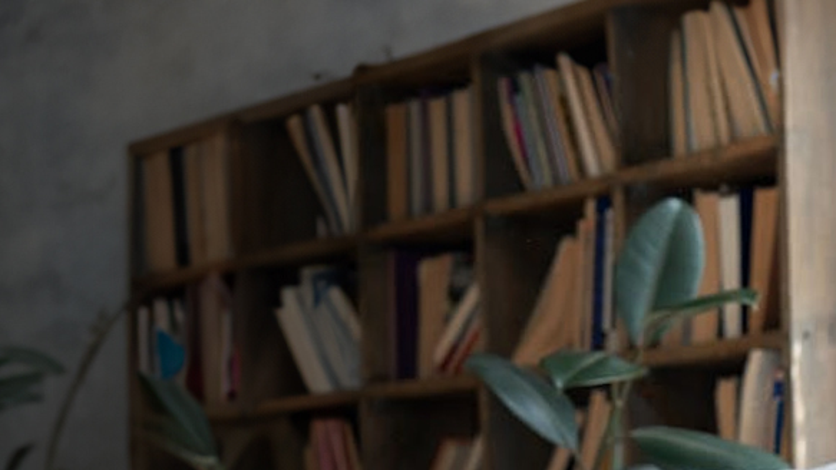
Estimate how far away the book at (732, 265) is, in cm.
306.4
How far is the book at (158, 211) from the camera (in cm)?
422.3
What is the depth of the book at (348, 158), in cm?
380.9
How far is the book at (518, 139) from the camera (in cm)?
344.3
